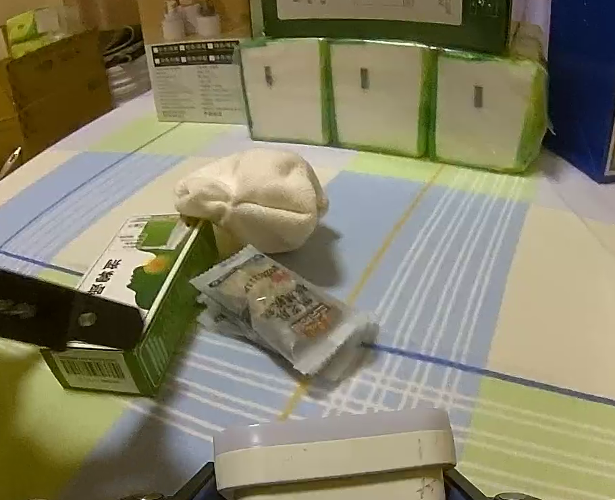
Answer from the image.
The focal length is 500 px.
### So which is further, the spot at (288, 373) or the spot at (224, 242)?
spot at (224, 242)

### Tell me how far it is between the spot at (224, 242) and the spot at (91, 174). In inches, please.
9.2

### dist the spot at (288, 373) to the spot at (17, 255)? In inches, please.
9.8

